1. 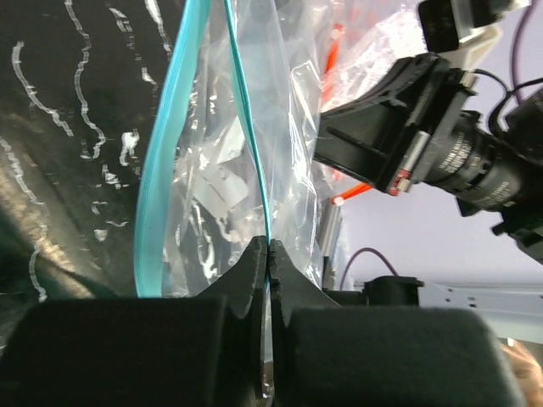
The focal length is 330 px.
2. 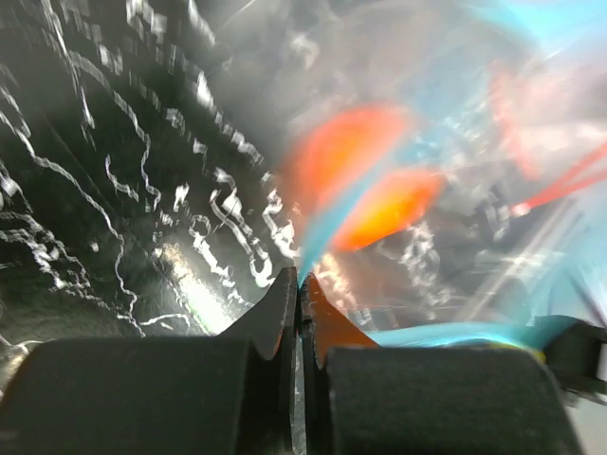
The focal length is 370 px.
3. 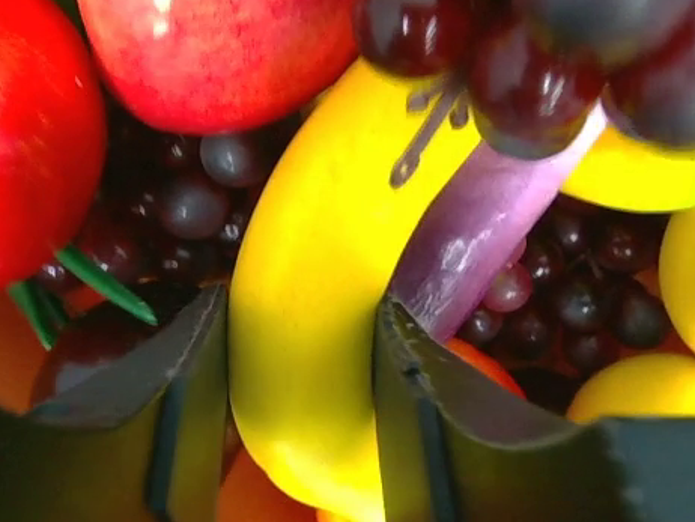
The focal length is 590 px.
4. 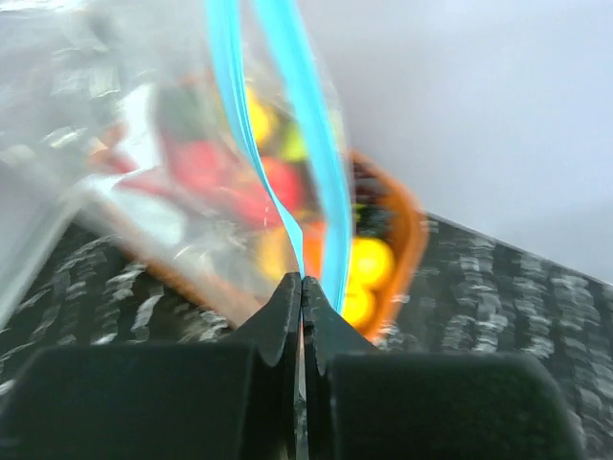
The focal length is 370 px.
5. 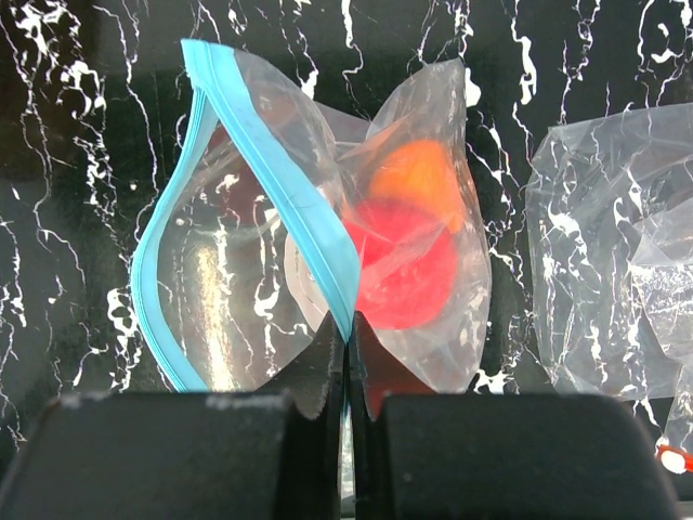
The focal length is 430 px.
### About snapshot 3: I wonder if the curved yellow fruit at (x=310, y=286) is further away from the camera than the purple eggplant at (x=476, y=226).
no

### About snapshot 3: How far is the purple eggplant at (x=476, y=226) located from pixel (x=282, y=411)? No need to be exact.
65 millimetres

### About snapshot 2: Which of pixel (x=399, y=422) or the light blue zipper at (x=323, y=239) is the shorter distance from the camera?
pixel (x=399, y=422)

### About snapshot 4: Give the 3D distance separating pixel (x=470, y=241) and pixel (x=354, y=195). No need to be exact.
397 millimetres

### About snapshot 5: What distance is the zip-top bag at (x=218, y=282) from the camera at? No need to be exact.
365 millimetres

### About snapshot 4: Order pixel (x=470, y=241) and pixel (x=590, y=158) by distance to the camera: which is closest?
pixel (x=590, y=158)

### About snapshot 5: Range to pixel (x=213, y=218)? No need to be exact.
359 millimetres

